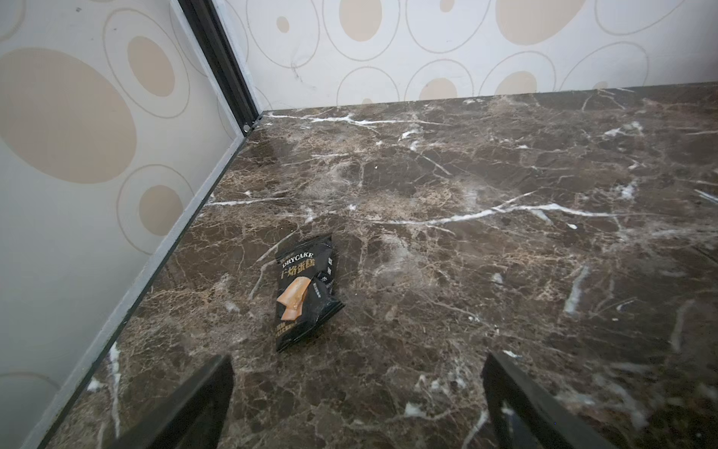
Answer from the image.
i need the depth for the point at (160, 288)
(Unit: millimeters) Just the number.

222

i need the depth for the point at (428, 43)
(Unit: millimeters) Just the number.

356

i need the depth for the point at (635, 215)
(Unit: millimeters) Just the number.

209

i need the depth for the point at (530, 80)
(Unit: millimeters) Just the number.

372

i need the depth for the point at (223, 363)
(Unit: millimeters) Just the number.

89

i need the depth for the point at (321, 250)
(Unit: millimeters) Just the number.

201

